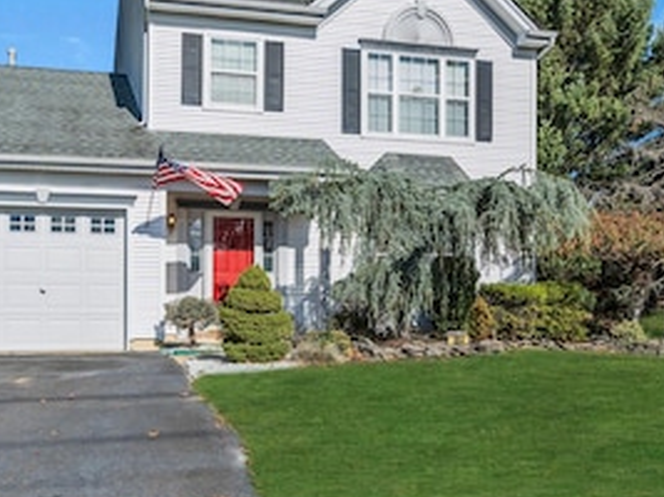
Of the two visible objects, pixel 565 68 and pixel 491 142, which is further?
pixel 565 68

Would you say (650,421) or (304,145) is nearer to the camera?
(650,421)

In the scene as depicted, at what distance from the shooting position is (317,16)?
57.8 ft

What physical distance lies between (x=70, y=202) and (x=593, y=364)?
9.40m

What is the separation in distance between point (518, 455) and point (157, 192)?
973cm

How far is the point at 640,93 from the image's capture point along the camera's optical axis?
25.3 metres

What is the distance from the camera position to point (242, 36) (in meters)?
17.3

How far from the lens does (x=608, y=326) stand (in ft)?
53.9

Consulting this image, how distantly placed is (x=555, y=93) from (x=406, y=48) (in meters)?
7.64

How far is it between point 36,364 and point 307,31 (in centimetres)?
915

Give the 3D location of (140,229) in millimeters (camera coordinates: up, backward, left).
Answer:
(348, -15379, 3681)

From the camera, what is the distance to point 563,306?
51.3 feet

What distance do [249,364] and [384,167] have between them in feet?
16.4

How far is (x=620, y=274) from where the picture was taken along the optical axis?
21.6 meters

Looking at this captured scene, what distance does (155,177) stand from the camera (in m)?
15.1

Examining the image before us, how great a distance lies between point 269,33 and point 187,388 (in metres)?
9.14

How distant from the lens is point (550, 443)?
26.6 feet

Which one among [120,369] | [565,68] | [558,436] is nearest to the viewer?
[558,436]

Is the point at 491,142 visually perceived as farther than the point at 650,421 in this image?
Yes

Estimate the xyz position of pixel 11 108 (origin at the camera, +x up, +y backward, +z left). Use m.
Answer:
(2.93, -16.67, 6.72)

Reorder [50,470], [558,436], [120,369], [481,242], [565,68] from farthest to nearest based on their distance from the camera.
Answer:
[565,68], [481,242], [120,369], [558,436], [50,470]

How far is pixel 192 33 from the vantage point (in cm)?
1686

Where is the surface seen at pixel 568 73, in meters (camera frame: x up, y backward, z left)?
(5.04, -25.22, -6.75)
